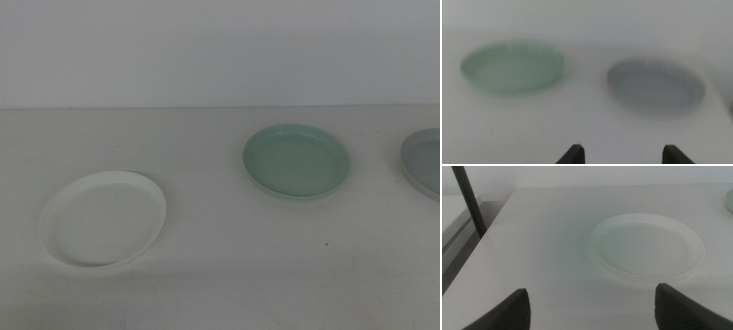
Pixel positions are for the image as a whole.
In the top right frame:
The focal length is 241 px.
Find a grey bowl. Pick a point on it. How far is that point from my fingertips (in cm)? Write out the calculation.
Where the fingertips would meet: pixel (626, 160), depth ≈ 11.9 cm
Grey bowl: pixel (656, 86), depth ≈ 52.0 cm
Ahead = object depth - fingertip depth = 52.0 - 11.9 = 40.1 cm
Right of the fingertips ≈ 8.8 cm
Down from the fingertips ≈ -5.2 cm
Total distance = √(ahead² + right² + down²) = √(40.1² + 8.8² + (-5.2)²) = 41.4 cm
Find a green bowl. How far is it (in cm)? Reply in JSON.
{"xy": [513, 66], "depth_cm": 53.9}
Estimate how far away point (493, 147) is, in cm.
33.6
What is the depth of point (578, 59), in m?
0.60
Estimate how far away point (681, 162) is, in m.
0.10
